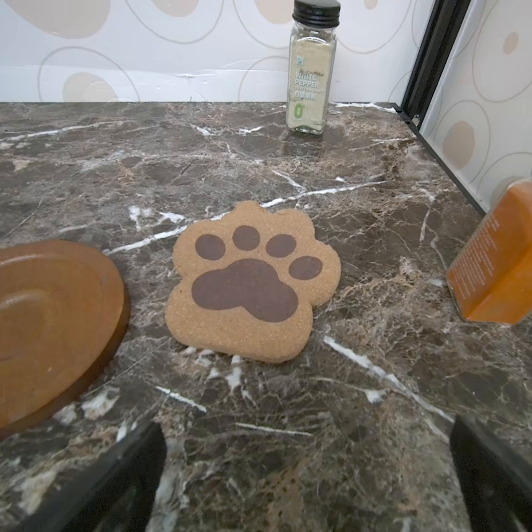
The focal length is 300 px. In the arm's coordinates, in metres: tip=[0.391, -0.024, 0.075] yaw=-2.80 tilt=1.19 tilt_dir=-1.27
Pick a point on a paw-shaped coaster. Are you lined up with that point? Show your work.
Paw-shaped coaster: pixel (257, 270)
Spot straight below the gripper: (292, 470)
Offset right in the picture ≈ -0.029 m
Offset up in the picture ≈ 0.108 m
Picture right, in the arm's axes = (cos(yaw), sin(yaw)) = (cos(-2.80), sin(-2.80)) = (-0.942, -0.335)
Picture up, in the arm's axes = (-sin(yaw), cos(yaw)) = (0.335, -0.942)
Move = offset right × picture right + offset up × picture up = -0.029 × (-0.942, -0.335) + 0.108 × (0.335, -0.942) = (0.063, -0.092) m
New position = tip + move = (0.391, -0.024) + (0.063, -0.092) = (0.454, -0.116) m
Length of the move = √(0.063² + (-0.092)²) = 0.112 m
Lined up (within 0.02 m)? 0.112 ≥ 0.02, so no
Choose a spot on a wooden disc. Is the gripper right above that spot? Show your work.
Wooden disc: pixel (5, 338)
Spot straight below the gripper: (292, 470)
Offset right in the picture ≈ -0.157 m
Offset up in the picture ≈ 0.054 m
Picture right, in the arm's axes = (cos(yaw), sin(yaw)) = (cos(-2.80), sin(-2.80)) = (-0.942, -0.335)
Picture up, in the arm's axes = (-sin(yaw), cos(yaw)) = (0.335, -0.942)
Move = offset right × picture right + offset up × picture up = -0.157 × (-0.942, -0.335) + 0.054 × (0.335, -0.942) = (0.166, 0.002) m
New position = tip + move = (0.391, -0.024) + (0.166, 0.002) = (0.557, -0.022) m
Length of the move = √(0.166² + 0.002²) = 0.166 m
Lined up (within 0.02 m)? 0.166 ≥ 0.02, so no
